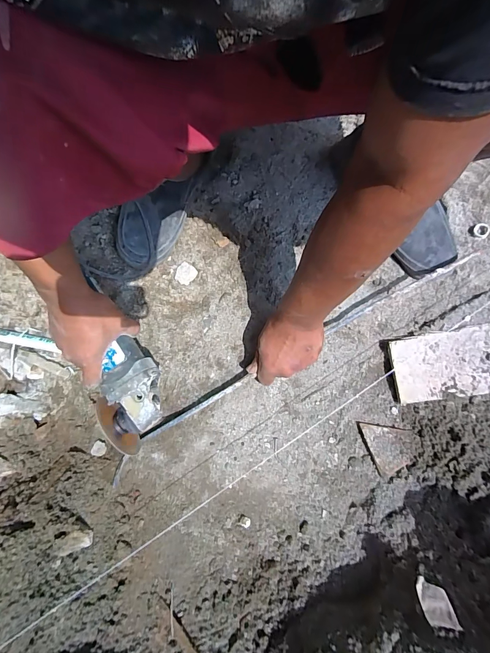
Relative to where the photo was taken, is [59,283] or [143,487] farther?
[143,487]

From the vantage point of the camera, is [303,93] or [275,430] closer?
[303,93]

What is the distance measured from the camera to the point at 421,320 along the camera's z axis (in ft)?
1.875

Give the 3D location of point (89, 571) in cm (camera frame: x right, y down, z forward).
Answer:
(-21.8, 34.3, 49.6)

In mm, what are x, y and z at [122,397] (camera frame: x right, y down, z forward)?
(-164, 95, 473)

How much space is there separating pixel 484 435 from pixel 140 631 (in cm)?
54.7

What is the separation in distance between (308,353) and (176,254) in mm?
297

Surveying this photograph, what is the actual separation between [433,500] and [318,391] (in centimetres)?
20.5

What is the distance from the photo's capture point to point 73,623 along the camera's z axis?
18.45 inches

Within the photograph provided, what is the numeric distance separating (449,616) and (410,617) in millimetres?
43

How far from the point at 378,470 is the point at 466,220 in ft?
1.494

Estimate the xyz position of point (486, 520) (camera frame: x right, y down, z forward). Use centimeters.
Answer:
(30.0, 24.1, 43.9)

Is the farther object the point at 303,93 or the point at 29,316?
the point at 29,316

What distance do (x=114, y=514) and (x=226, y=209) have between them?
521 millimetres

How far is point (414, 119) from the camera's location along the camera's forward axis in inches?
8.29

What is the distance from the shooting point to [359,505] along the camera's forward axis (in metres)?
0.505

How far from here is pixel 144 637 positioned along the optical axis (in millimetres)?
473

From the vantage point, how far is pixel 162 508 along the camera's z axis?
1.702 ft

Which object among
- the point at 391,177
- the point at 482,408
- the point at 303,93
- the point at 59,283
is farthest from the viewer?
the point at 482,408

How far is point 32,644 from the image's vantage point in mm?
466

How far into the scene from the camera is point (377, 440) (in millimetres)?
520

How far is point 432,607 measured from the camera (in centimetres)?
36.9

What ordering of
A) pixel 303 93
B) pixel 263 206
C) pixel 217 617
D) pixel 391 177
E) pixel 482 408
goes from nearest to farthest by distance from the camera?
pixel 391 177 < pixel 303 93 < pixel 217 617 < pixel 482 408 < pixel 263 206
